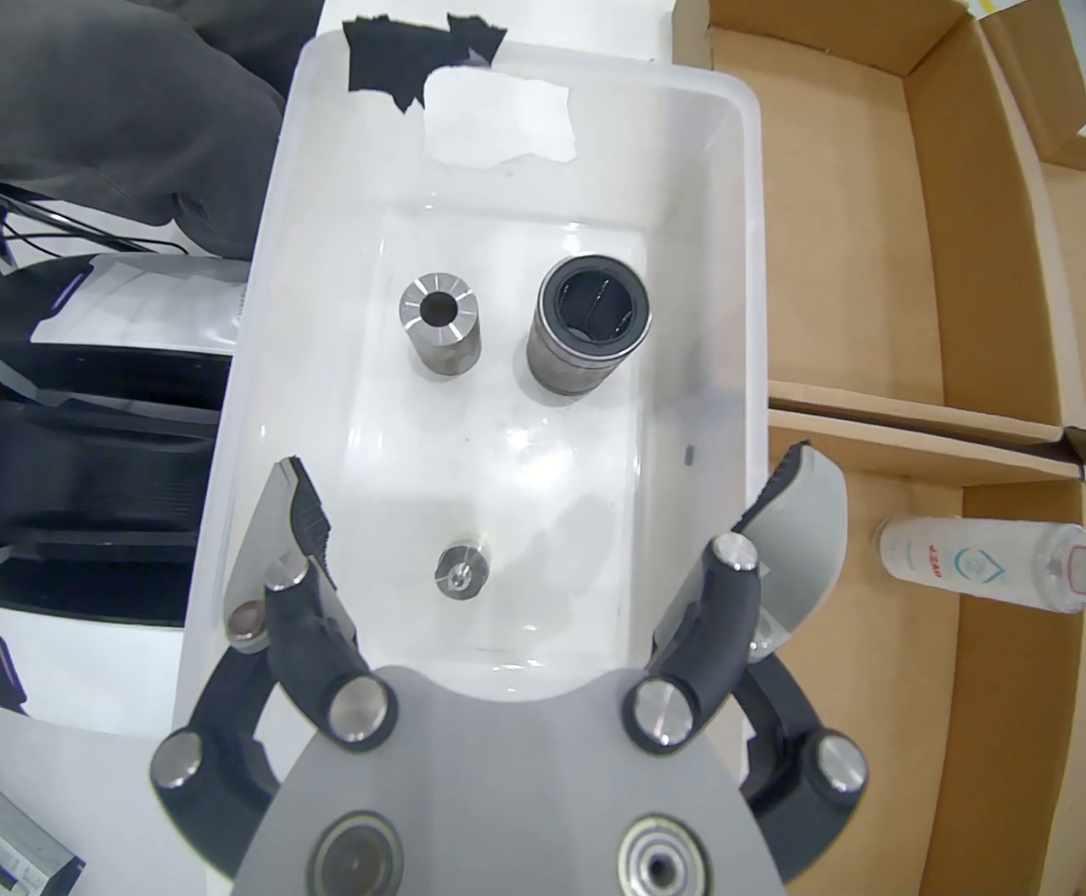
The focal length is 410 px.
How far is the slotted steel collet from where the picture was taken?
192 mm.
Looking at the picture, what's the actual width of the small steel stub?
24 mm.
How far is the small steel stub from where the picture was taken?
180 mm.
